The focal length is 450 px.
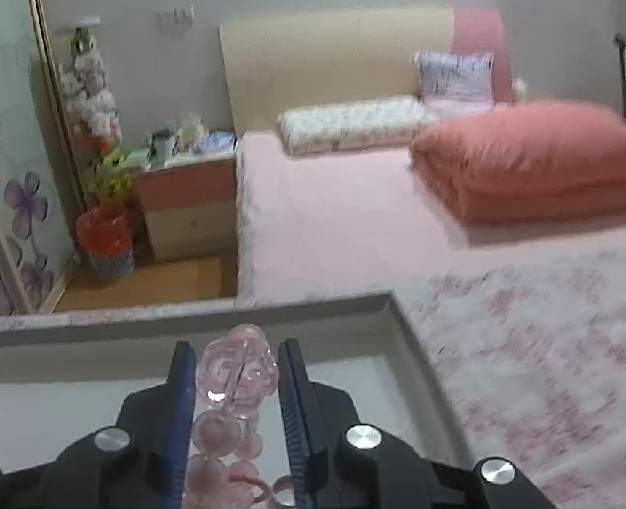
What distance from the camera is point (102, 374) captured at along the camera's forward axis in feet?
0.936

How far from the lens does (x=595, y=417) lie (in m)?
0.222

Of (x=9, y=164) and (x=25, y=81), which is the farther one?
(x=25, y=81)

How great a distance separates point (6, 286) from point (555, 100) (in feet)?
9.770

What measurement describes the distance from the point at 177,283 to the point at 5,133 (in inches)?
38.77

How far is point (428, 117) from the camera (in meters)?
1.807

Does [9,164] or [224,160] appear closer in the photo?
[9,164]

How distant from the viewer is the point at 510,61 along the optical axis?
7.129 ft

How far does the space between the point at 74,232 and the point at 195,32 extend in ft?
3.858

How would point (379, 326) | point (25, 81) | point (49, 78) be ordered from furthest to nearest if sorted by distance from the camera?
point (49, 78), point (25, 81), point (379, 326)

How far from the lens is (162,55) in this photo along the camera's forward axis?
6.343ft

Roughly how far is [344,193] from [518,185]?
557 millimetres

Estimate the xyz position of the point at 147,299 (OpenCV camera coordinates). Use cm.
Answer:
(-67.9, 18.9, 175.9)

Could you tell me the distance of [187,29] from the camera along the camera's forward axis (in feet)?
6.230

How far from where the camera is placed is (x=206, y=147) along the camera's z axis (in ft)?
6.424

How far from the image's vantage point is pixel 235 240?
2.034 metres

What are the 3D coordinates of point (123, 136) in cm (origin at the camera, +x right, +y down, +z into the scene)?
(-94.5, -60.5, 206.9)

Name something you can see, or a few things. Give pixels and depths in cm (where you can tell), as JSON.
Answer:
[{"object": "tray", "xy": [407, 339], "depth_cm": 27.2}, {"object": "pink bead bracelet", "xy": [214, 481]}]
